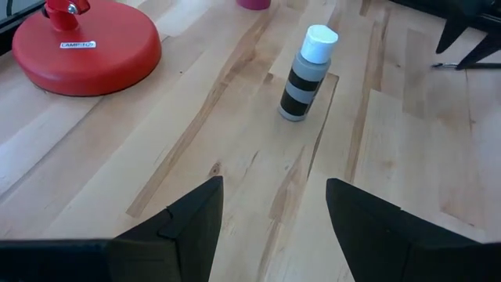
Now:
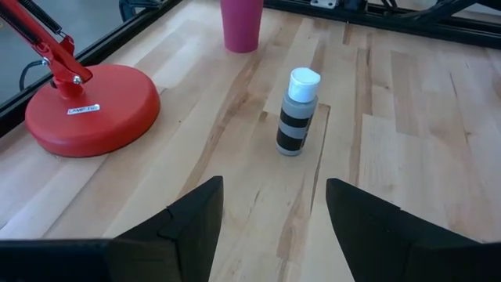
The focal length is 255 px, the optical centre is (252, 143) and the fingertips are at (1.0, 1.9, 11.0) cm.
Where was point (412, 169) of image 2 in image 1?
[413, 149]
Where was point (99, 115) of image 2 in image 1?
[95, 53]
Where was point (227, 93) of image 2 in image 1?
[233, 49]
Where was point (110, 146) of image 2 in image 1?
[105, 89]
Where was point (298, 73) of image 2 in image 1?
[316, 29]
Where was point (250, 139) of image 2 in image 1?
[253, 101]
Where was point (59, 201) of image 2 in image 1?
[48, 138]
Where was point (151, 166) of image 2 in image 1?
[147, 114]
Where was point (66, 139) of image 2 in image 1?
[56, 75]
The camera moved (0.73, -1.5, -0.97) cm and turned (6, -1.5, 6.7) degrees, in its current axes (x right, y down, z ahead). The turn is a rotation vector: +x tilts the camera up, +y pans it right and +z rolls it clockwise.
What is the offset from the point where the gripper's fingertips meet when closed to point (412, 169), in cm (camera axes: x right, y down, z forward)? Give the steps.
In image 1: (413, 149)
Lens distortion: small
Corrected for the turn = (413, 149) rotated by (-6, 1.5, -6.7) degrees = (424, 156)
Shift in y = 156 - 169 = -13 px
Pixels from centre = 156 - 143 = 13 px
Depth = (focal length * move down - pixels from centre * move ahead) / shift = (255 * (-1.5) - 13 * (-0.97)) / (-13) = (-382.5 - (-12.61)) / (-13) = -369.89 / (-13) = 28.5 cm
Right of the camera ~ 18.2 cm
Down from the camera ~ 3.0 cm
Offset = (right, down, depth) - fingertips = (18.2, 3.0, 28.5) - (1.0, 1.9, 11.0) = (17.2, 1.1, 17.5) cm
Between the fingers? no
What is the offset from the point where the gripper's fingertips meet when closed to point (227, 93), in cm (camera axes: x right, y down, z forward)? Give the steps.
In image 1: (233, 49)
Lens distortion: small, but the parallax is too slight for a reliable depth
Estimated depth ~ 36.0 cm
Right of the camera = (x - centre x) * depth / focal length = (227 - 252) * 36.0 / 255 = -3.5 cm
Down from the camera = (y - centre y) * depth / focal length = (93 - 143) * 36.0 / 255 = -7.1 cm
Offset = (right, down, depth) - fingertips = (-3.5, -7.1, 36.0) - (1.0, 1.9, 11.0) = (-4.5, -9.0, 25.0) cm
Between the fingers? no
